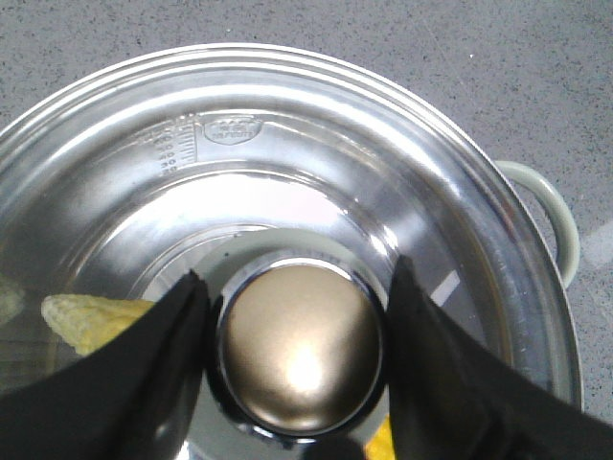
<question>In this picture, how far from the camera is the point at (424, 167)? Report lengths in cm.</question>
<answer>The depth is 21 cm.</answer>
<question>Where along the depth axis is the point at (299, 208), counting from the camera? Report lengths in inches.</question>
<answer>Roughly 10 in.</answer>
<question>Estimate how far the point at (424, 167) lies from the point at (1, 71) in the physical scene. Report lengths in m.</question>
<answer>Around 0.29 m.</answer>
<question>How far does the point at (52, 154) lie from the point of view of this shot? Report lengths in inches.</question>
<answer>7 in, roughly.</answer>
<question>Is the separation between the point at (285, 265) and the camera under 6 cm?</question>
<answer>No</answer>
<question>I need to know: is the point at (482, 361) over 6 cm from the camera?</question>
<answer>Yes</answer>
